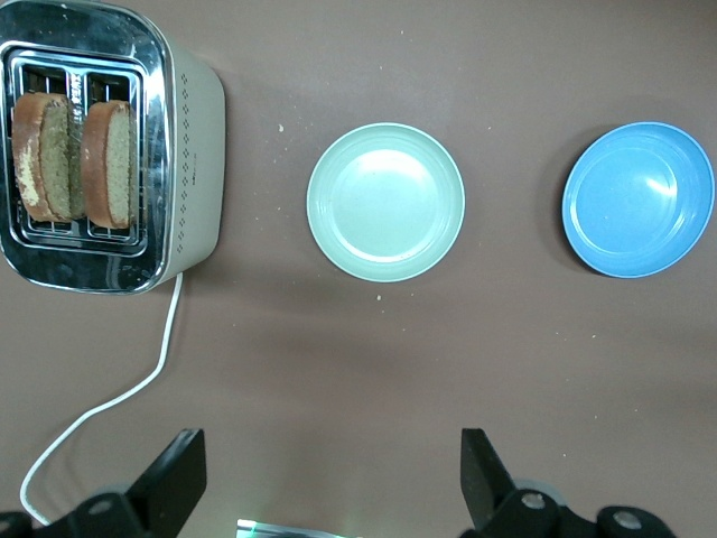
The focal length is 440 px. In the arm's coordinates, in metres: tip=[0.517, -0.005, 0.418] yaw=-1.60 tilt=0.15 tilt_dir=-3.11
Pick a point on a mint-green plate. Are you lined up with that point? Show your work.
Mint-green plate: pixel (384, 196)
Spot straight below the gripper: (351, 245)
Error right in the picture ≈ 0.044 m
Error up in the picture ≈ 0.063 m
Picture right, in the arm's axes = (cos(yaw), sin(yaw)) = (cos(-1.60), sin(-1.60)) = (-0.029, -1.000)
Picture up, in the arm's axes = (-sin(yaw), cos(yaw)) = (1.000, -0.029)
Move = error right × picture right + error up × picture up = 0.044 × (-0.029, -1.000) + 0.063 × (1.000, -0.029) = (0.062, -0.046) m
New position = tip + move = (0.517, -0.005) + (0.062, -0.046) = (0.579, -0.051) m
Distance to move = √(0.062² + (-0.046)²) = 0.077 m
Lined up (within 0.02 m)? 0.077 ≥ 0.02, so no
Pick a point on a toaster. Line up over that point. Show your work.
Toaster: pixel (81, 49)
Spot straight below the gripper: (351, 245)
Error right in the picture ≈ -0.214 m
Error up in the picture ≈ 0.199 m
Picture right, in the arm's axes = (cos(yaw), sin(yaw)) = (cos(-1.60), sin(-1.60)) = (-0.029, -1.000)
Picture up, in the arm's axes = (-sin(yaw), cos(yaw)) = (1.000, -0.029)
Move = error right × picture right + error up × picture up = -0.214 × (-0.029, -1.000) + 0.199 × (1.000, -0.029) = (0.205, 0.208) m
New position = tip + move = (0.517, -0.005) + (0.205, 0.208) = (0.722, 0.203) m
Distance to move = √(0.205² + 0.208²) = 0.292 m
Lined up already (within 0.02 m)? 0.292 ≥ 0.02, so no
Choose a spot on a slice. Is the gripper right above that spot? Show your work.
Slice: pixel (105, 154)
Spot straight below the gripper: (351, 245)
Error right in the picture ≈ -0.184 m
Error up in the picture ≈ 0.115 m
Picture right, in the arm's axes = (cos(yaw), sin(yaw)) = (cos(-1.60), sin(-1.60)) = (-0.029, -1.000)
Picture up, in the arm's axes = (-sin(yaw), cos(yaw)) = (1.000, -0.029)
Move = error right × picture right + error up × picture up = -0.184 × (-0.029, -1.000) + 0.115 × (1.000, -0.029) = (0.120, 0.181) m
New position = tip + move = (0.517, -0.005) + (0.120, 0.181) = (0.637, 0.176) m
Distance to move = √(0.120² + 0.181²) = 0.217 m
Lined up (within 0.02 m)? 0.217 ≥ 0.02, so no
